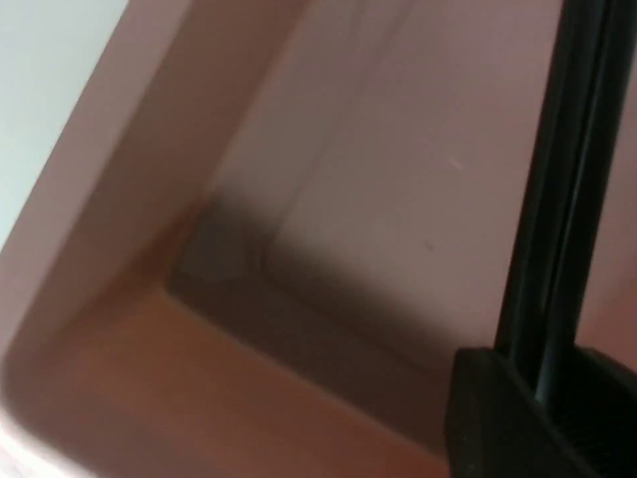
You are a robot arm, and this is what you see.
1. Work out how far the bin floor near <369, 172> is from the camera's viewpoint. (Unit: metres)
0.255
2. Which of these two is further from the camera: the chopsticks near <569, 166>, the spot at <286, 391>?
spot at <286, 391>
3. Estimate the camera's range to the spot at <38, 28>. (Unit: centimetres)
24.4
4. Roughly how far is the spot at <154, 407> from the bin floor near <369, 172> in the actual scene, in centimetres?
12.6
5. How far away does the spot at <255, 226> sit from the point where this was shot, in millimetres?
256
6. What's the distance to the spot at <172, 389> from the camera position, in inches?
8.8
